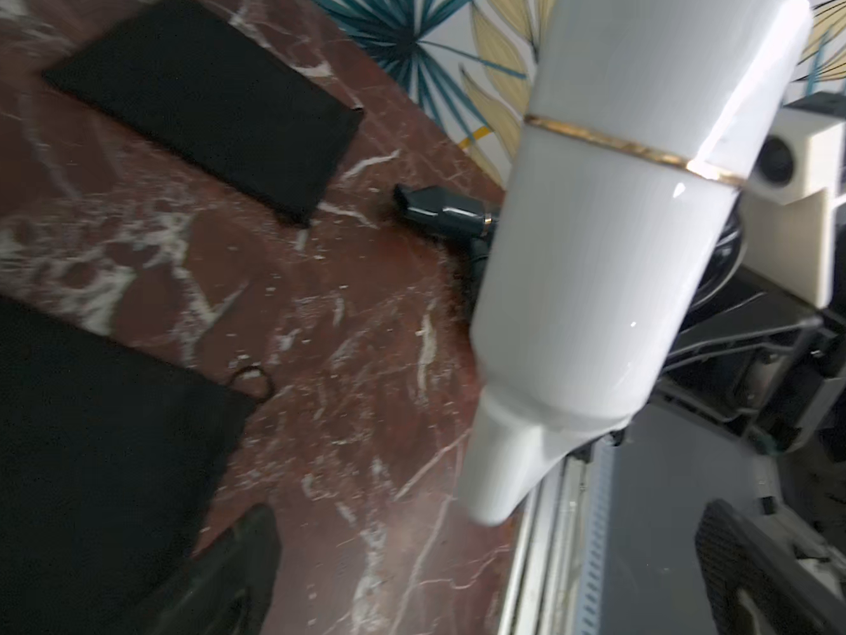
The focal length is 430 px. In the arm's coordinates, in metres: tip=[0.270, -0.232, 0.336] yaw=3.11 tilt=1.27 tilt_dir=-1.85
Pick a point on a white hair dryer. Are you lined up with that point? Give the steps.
White hair dryer: at (676, 35)
Going straight down, the gripper lands at: (188, 620)
Offset right in the picture ~ -0.012 m, ignoring height (the point only appears right of the landing spot because of the viewpoint)
Offset up in the picture ~ 0.070 m
Picture right, in the arm's axes = (cos(yaw), sin(yaw)) = (cos(3.11), sin(3.11)) = (-1.000, 0.032)
Picture up, in the arm's axes = (-sin(yaw), cos(yaw)) = (-0.032, -1.000)
Move = offset right * picture right + offset up * picture up = -0.012 * (-1.000, 0.032) + 0.070 * (-0.032, -1.000) = (0.010, -0.070) m
Target = tip + move = (0.270, -0.232) + (0.010, -0.070) = (0.280, -0.302) m
Distance to move = sqrt(0.010**2 + (-0.070)**2) = 0.071 m
Lined up (within 0.02 m)? 0.071 >= 0.02, so no
